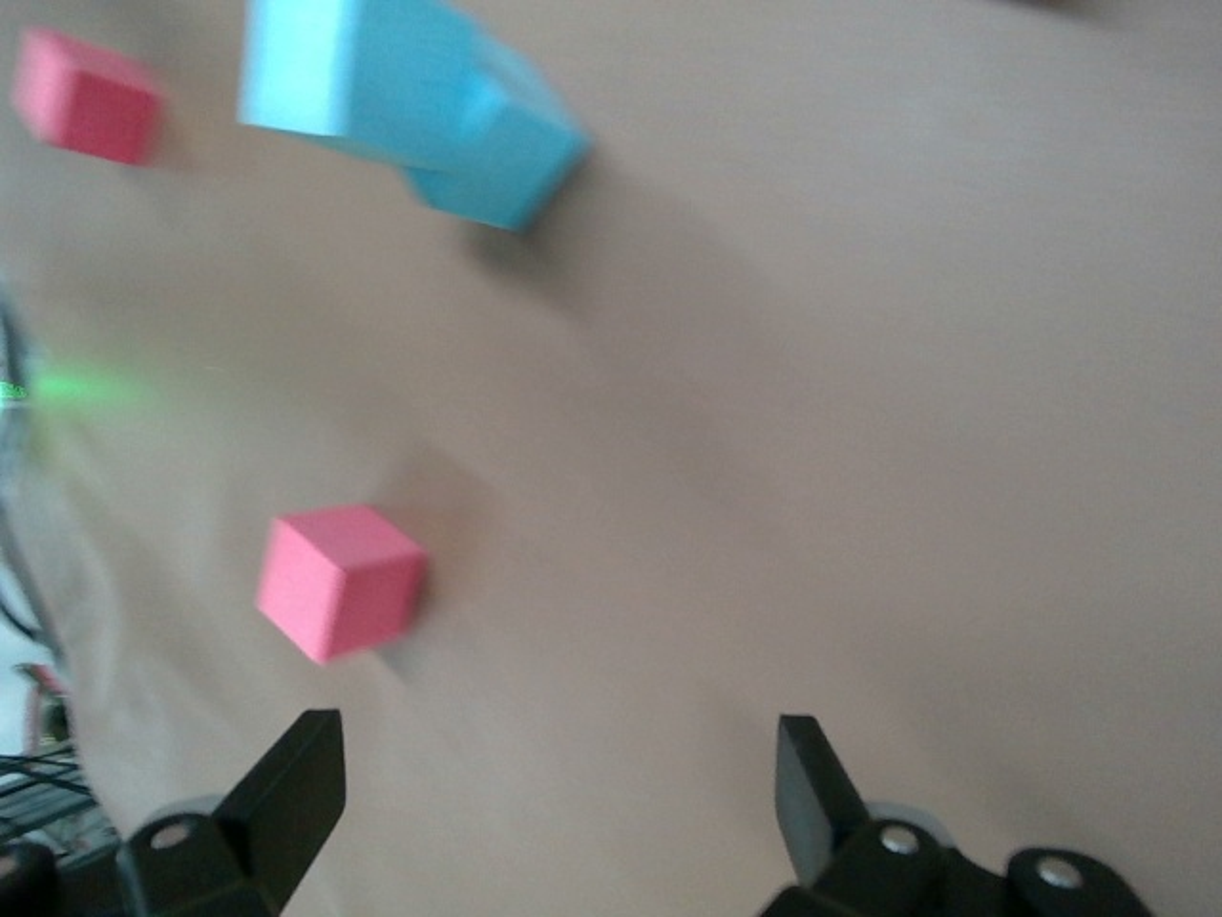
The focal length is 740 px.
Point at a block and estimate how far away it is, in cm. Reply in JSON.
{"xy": [340, 581], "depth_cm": 37.8}
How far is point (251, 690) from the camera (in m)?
0.545
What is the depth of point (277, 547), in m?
0.404
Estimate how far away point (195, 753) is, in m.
0.599
